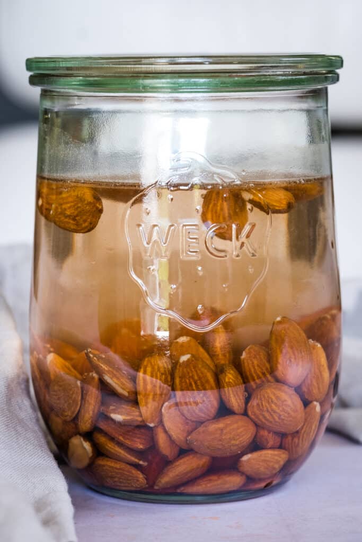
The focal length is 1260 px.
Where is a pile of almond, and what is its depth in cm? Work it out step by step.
Location: (189, 407)
Edge pixels: (44, 418), (335, 394)
Span in the image = sqrt((335 - 44)^2 + (418 - 394)^2) = 292 px
True span: about 10.0 cm
Depth = focal length * true span / span in the image = 1260 * 10.0 / 292 = 43.2 cm
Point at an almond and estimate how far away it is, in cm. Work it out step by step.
Location: (289, 352)
Edge pixels: (283, 316), (294, 386)
Span in the image = sqrt((294 - 283)^2 + (386 - 316)^2) = 71 px
True span: about 2.4 cm
Depth = focal length * true span / span in the image = 1260 * 2.4 / 71 = 42.6 cm
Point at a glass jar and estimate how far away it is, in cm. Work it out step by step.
Location: (186, 269)
Edge pixels: (183, 58), (186, 500)
Span in the image = sqrt((186 - 183)^2 + (500 - 58)^2) = 442 px
True span: about 15.1 cm
Depth = focal length * true span / span in the image = 1260 * 15.1 / 442 = 43.0 cm
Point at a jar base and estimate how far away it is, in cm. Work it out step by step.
Location: (186, 498)
Edge pixels: (89, 487), (288, 478)
Span in the image = sqrt((288 - 89)^2 + (487 - 478)^2) = 199 px
True span: about 7.0 cm
Depth = focal length * true span / span in the image = 1260 * 7.0 / 199 = 44.3 cm
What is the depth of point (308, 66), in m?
0.430
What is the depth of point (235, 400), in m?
0.424
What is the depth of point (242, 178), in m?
0.424
